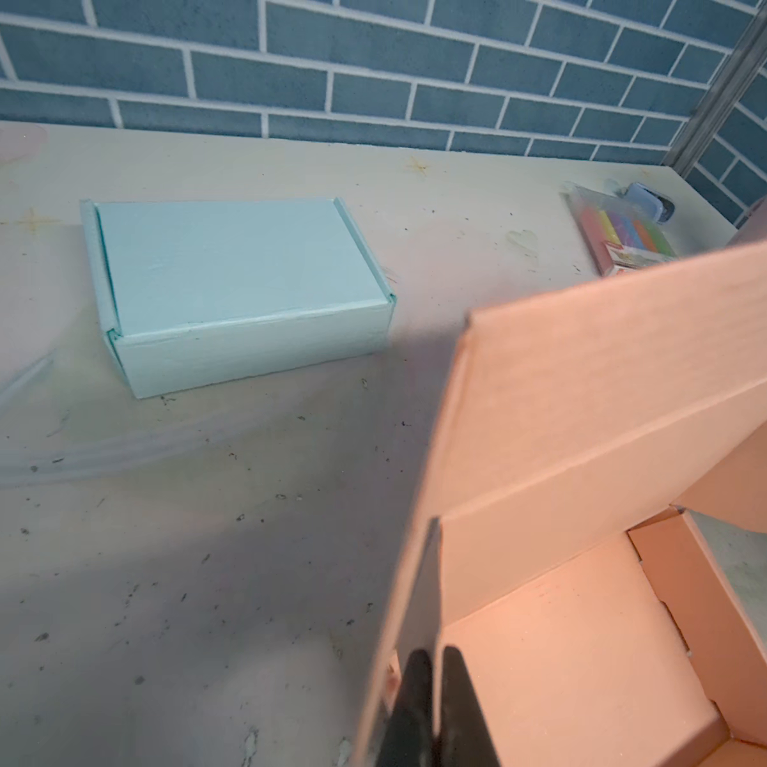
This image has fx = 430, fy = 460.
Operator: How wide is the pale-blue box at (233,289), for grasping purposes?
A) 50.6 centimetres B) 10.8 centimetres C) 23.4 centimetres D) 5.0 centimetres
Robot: B)
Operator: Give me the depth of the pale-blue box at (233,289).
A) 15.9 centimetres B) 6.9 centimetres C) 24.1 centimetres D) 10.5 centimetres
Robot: C)
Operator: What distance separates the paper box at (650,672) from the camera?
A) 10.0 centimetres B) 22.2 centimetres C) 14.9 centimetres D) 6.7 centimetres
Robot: B)
